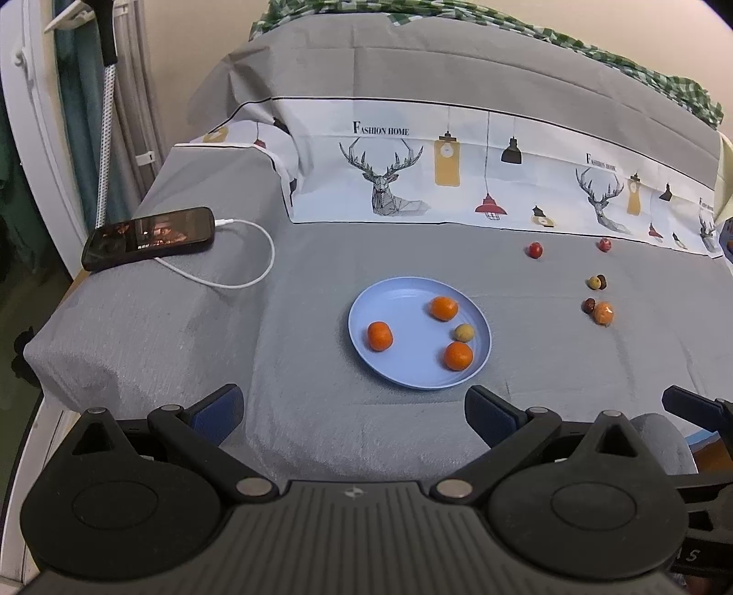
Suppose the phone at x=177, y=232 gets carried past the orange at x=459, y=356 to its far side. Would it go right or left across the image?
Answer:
right
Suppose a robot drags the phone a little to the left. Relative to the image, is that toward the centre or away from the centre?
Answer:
away from the centre
